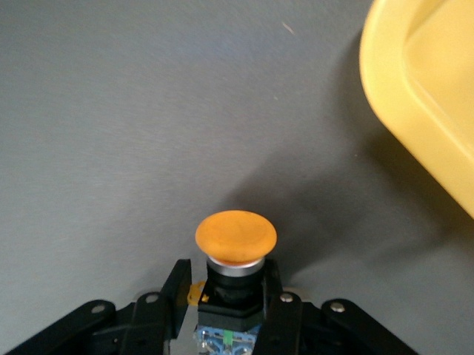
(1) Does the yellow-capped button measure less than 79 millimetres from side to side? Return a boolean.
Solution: True
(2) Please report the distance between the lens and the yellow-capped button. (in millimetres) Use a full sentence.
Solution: The z-distance from the camera to the yellow-capped button is 132 millimetres.
